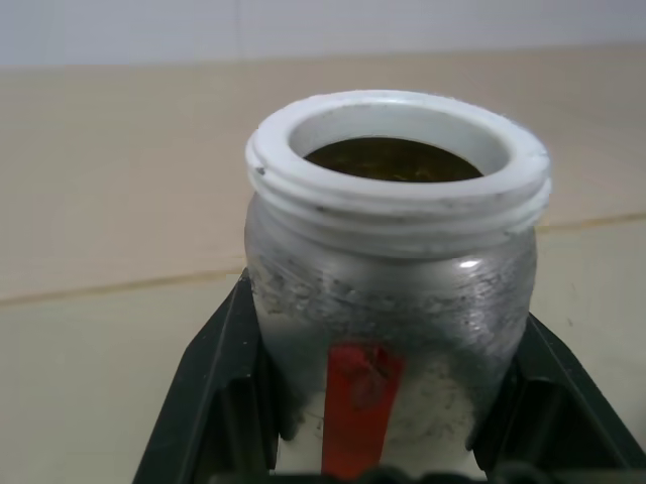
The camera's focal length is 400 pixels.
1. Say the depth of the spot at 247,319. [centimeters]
6.9 cm.
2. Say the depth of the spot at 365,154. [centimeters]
7.0 cm.
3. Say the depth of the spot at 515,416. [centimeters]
6.4 cm.
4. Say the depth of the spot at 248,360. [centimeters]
6.1 cm.
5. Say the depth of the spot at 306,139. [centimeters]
6.4 cm.
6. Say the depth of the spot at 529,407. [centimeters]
6.2 cm.
